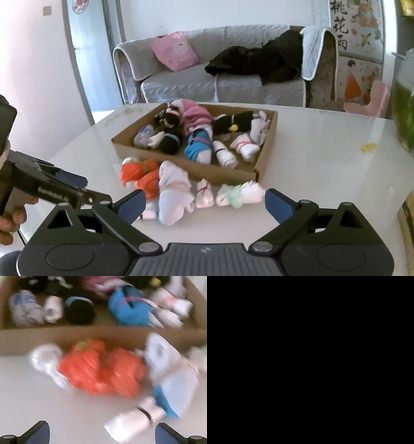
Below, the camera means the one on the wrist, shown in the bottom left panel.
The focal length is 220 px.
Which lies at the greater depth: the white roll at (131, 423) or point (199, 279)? point (199, 279)
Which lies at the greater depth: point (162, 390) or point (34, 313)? point (34, 313)
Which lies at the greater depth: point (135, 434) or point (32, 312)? point (32, 312)
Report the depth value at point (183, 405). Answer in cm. 22.4
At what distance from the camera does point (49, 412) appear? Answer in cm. 22.7
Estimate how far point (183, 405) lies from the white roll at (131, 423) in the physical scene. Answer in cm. 6.5
